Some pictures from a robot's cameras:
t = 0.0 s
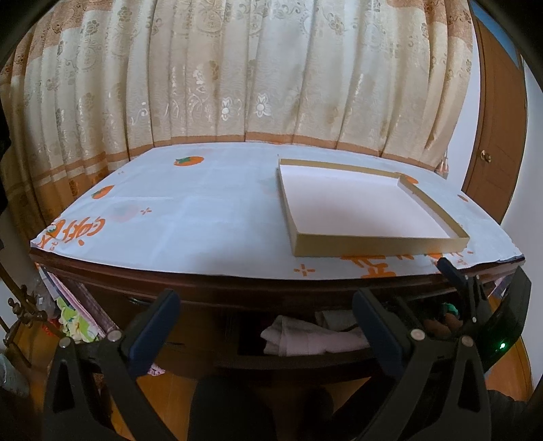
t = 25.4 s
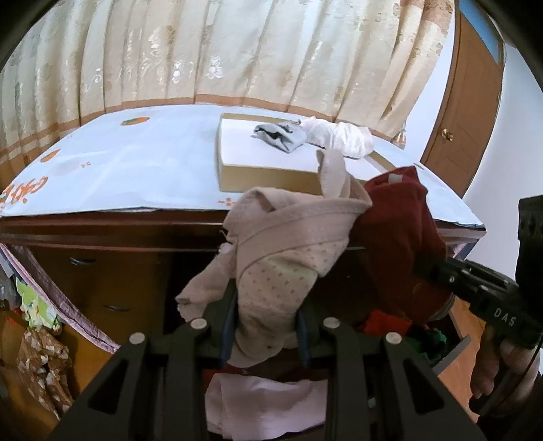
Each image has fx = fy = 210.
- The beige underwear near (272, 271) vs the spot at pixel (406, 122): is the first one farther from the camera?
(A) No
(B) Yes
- A
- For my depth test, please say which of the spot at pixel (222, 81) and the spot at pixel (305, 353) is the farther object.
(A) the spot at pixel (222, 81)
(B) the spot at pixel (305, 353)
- A
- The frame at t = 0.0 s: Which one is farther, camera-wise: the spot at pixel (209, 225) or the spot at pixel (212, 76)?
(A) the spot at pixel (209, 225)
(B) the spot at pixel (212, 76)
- B
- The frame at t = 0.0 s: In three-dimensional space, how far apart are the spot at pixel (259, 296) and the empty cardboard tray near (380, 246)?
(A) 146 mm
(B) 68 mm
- A
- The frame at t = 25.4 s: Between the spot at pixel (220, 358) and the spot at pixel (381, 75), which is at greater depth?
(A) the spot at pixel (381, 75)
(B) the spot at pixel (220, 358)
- A
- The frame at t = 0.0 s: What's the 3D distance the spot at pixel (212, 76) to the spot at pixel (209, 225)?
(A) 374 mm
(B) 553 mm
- B
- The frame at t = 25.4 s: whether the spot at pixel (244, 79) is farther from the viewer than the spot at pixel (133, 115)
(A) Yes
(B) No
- A
